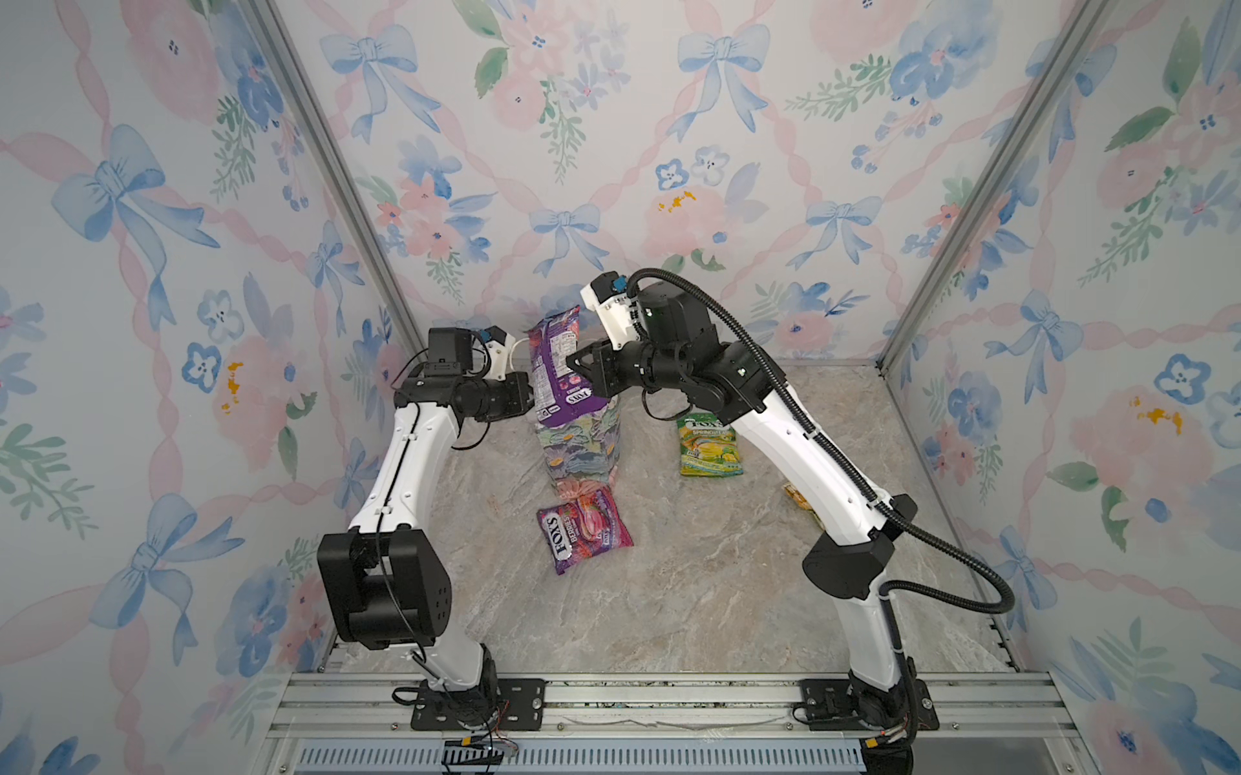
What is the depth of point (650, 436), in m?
1.089
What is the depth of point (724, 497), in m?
0.993
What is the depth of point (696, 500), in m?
0.988
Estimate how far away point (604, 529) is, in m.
0.912
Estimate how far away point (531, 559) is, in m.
0.907
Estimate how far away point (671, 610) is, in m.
0.850
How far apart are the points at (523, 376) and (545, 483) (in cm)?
31.9
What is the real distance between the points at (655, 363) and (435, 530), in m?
0.625
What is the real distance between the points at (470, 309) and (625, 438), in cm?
48.5
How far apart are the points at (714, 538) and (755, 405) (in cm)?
51.3
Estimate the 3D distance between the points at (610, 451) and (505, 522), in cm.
26.4
